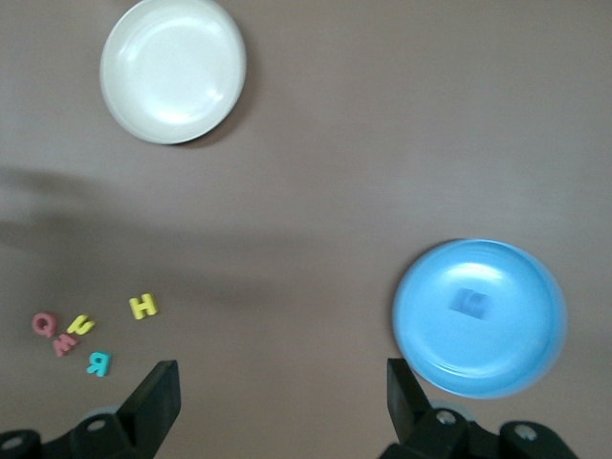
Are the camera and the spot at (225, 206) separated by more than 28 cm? Yes
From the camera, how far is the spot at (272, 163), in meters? 0.503 m
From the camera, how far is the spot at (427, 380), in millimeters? 465 mm
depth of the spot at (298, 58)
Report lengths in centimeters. 49.4 cm
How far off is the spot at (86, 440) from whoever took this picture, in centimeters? 9.8 cm
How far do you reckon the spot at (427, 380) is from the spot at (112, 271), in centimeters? 46.0 cm
